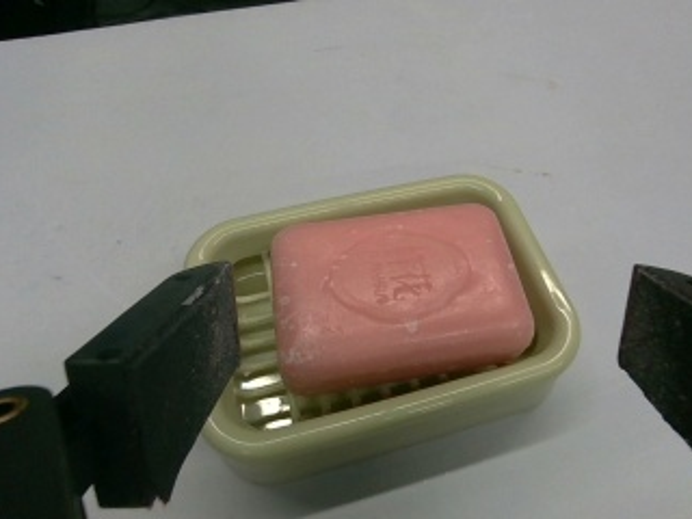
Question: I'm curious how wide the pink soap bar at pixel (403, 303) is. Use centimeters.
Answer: About 5.1 centimeters.

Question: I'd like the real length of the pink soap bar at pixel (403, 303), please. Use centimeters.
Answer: About 7.5 centimeters.

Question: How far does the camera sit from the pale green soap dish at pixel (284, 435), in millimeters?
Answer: About 130 millimeters.

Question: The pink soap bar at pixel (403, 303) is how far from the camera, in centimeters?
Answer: About 13.8 centimeters.

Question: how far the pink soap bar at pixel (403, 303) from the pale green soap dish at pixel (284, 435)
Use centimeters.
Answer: About 5.0 centimeters.

